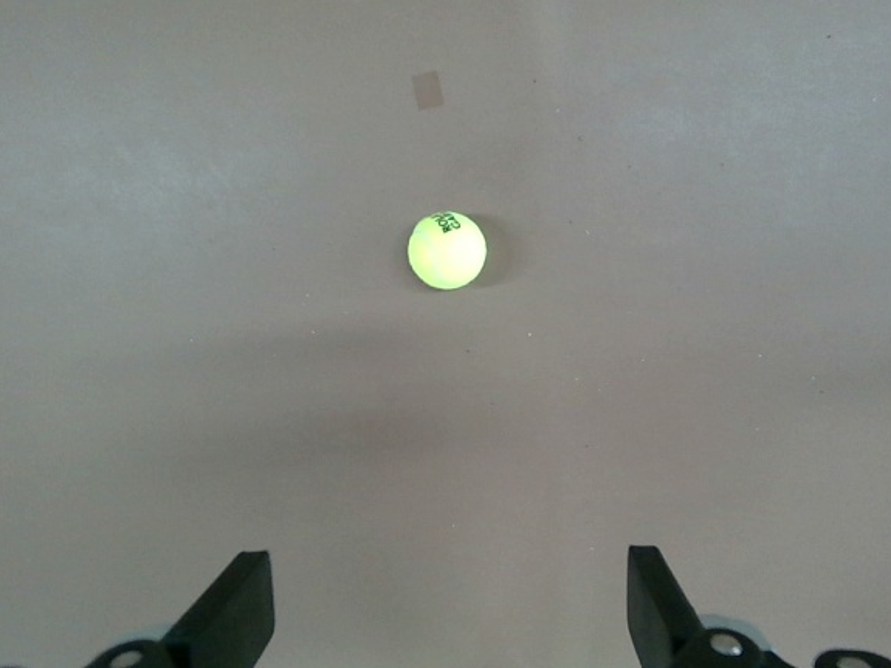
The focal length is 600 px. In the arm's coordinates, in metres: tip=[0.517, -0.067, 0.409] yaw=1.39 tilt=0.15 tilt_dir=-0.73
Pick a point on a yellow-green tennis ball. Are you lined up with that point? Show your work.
Yellow-green tennis ball: pixel (447, 247)
Spot straight below the gripper: (516, 304)
Error right in the picture ≈ -0.055 m
Error up in the picture ≈ 0.059 m
Picture right, in the arm's axes = (cos(yaw), sin(yaw)) = (cos(1.39), sin(1.39)) = (0.180, 0.984)
Picture up, in the arm's axes = (-sin(yaw), cos(yaw)) = (-0.984, 0.180)
Move = error right × picture right + error up × picture up = -0.055 × (0.180, 0.984) + 0.059 × (-0.984, 0.180) = (-0.068, -0.044) m
Goal = tip + move = (0.517, -0.067) + (-0.068, -0.044) = (0.449, -0.111) m
Length of the move = √((-0.068)² + (-0.044)²) = 0.081 m
Lined up (within 0.02 m)? 0.081 ≥ 0.02, so no
